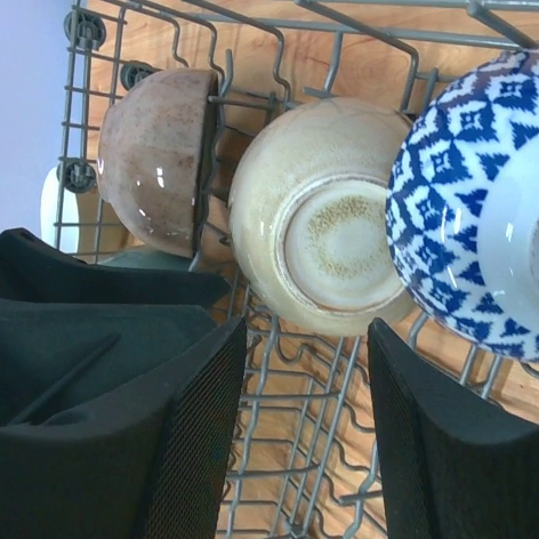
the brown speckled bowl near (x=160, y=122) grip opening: 72 mm
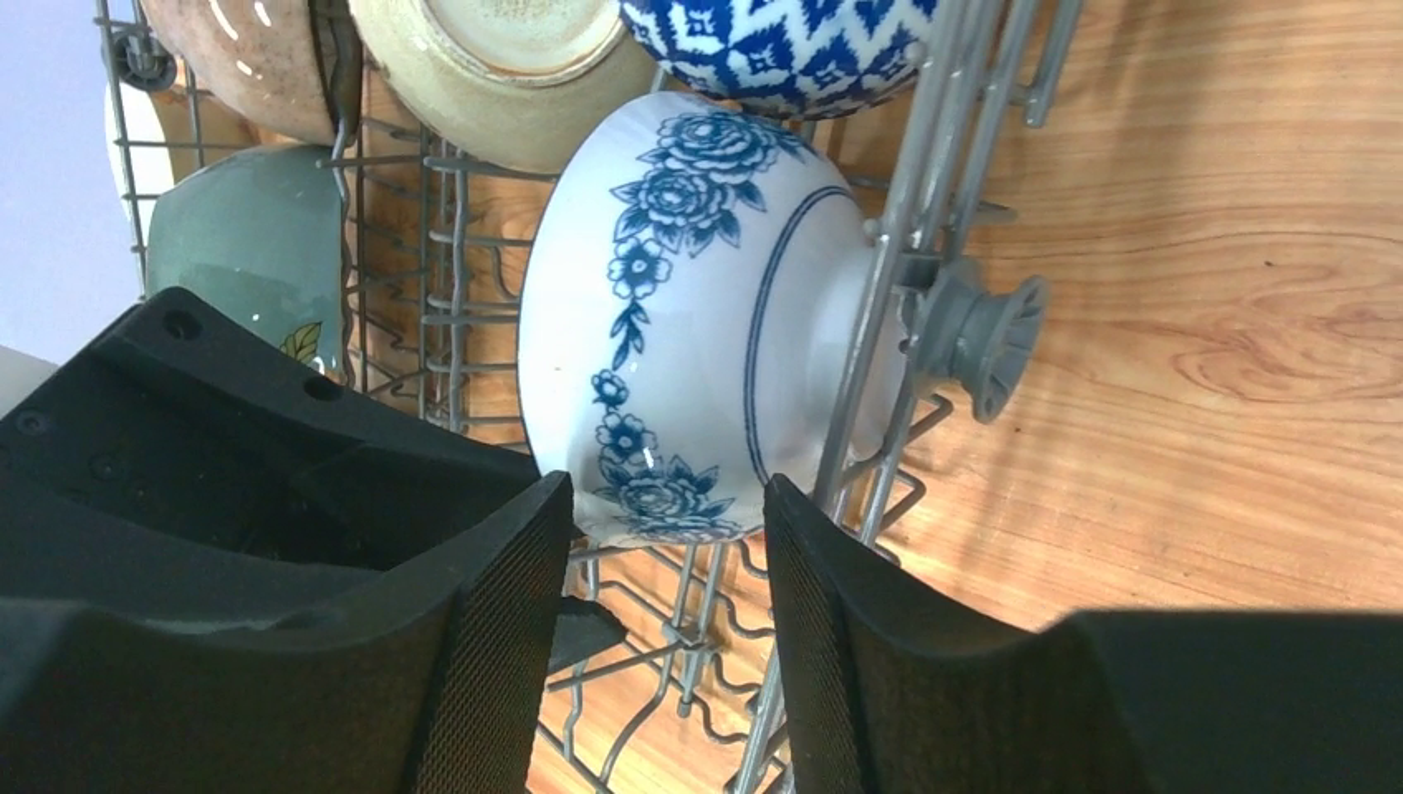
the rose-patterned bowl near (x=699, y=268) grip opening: 66 mm
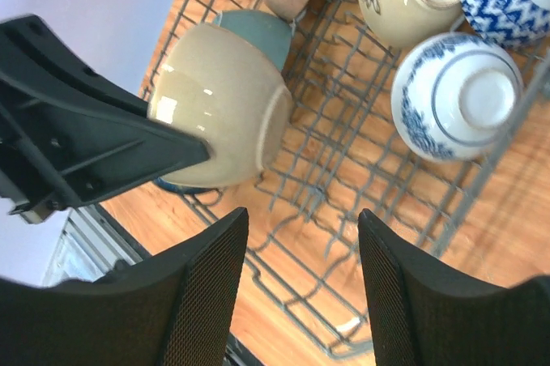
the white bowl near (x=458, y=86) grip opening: 98 mm
